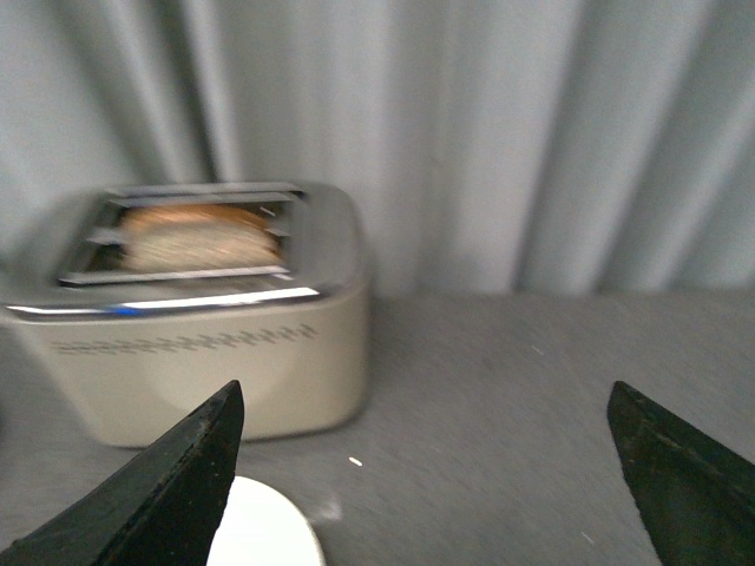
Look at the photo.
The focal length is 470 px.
the toaster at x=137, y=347 fingertip range ... 0.271 m
